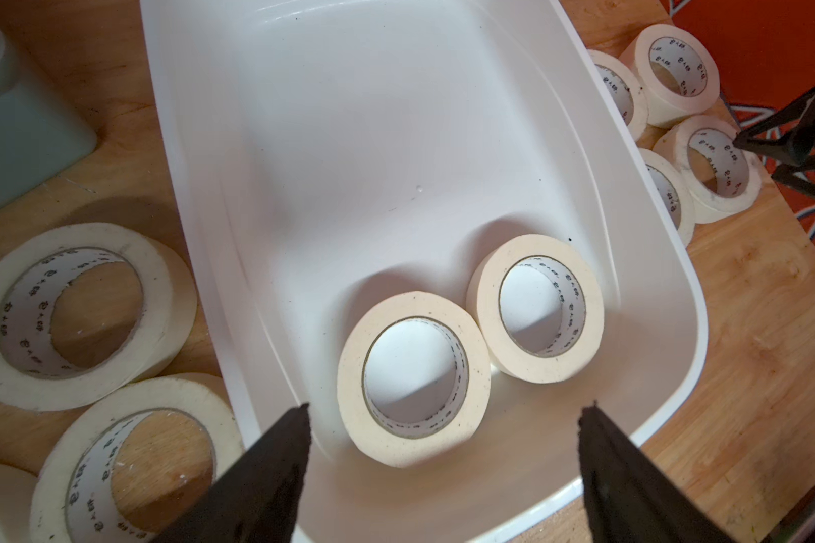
Operator: To get to the roll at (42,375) in this view, which way must the white storage box at (392,123) slide, left or right?
Robot: Left
Operator: To end up at the roll, does the white storage box at (392,123) have to move farther from the camera or closer to it?
Robot: Closer
Operator: In this photo, would you say the white storage box at (392,123) is down or up from the roll?
Robot: Up
